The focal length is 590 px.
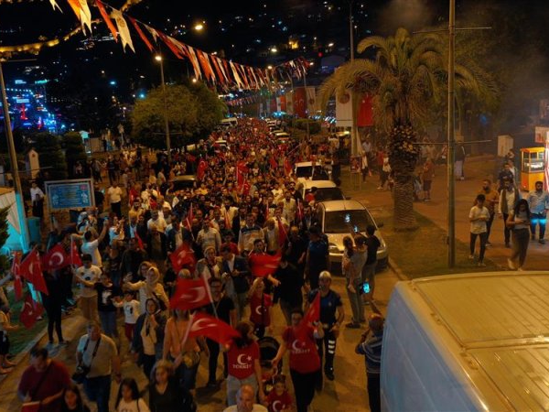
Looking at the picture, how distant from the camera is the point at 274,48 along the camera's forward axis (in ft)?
158

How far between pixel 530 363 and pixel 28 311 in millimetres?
8887

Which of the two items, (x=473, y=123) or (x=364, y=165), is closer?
(x=364, y=165)

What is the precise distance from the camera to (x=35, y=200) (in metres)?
20.2

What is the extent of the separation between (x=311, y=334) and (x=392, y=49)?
1278cm

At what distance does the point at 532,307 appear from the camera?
3.94 m

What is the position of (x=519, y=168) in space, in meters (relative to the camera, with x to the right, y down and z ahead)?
(10.20, -1.58, 25.10)

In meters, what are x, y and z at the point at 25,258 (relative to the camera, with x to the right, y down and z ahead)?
(-4.29, 0.90, 10.01)

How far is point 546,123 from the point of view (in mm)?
20929

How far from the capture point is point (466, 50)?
30669 millimetres

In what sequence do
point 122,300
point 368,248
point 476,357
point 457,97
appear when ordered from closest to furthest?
point 476,357, point 122,300, point 368,248, point 457,97

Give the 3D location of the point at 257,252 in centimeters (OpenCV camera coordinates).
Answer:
(-27, 73, 932)

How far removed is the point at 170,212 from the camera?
51.3ft

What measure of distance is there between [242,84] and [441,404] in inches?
941

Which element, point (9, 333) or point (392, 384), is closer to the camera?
point (392, 384)

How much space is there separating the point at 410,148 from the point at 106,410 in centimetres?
1281

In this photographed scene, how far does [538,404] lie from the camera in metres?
2.94

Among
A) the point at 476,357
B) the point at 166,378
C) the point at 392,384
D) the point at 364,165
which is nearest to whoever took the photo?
the point at 476,357

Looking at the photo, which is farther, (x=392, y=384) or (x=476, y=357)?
(x=392, y=384)

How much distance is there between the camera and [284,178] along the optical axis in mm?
20966

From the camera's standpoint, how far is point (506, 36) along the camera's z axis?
3118 centimetres

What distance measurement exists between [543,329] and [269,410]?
3408mm

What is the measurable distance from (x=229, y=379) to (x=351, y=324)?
4.38m
